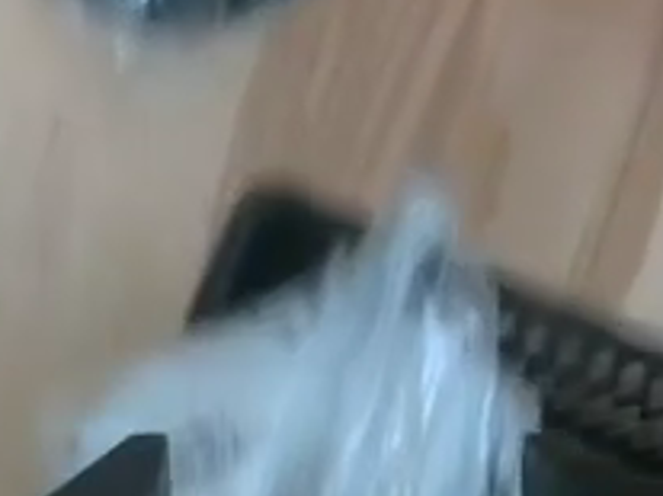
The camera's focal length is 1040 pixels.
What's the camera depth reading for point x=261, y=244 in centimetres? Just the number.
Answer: 18.0
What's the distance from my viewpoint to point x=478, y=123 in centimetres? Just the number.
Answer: 25.0
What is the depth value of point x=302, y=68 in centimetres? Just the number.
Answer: 24.2
